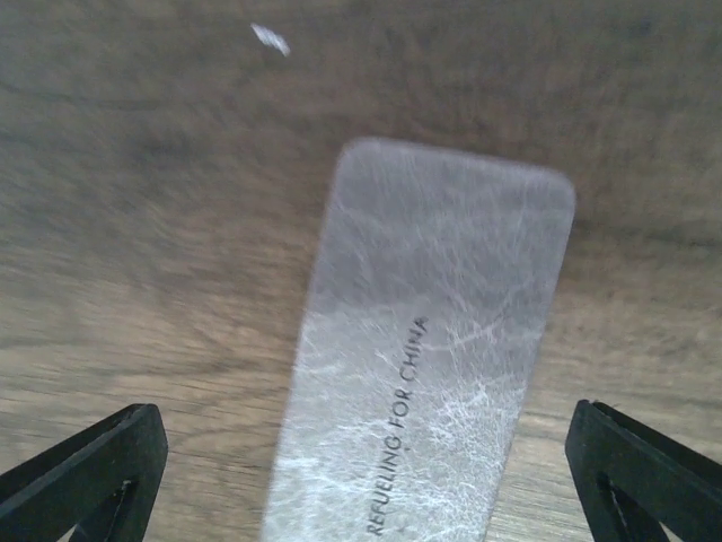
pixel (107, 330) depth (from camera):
19.5 cm
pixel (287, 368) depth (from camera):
17.3 cm
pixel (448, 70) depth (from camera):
15.1 cm
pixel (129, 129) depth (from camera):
18.6 cm
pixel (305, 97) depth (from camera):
16.5 cm
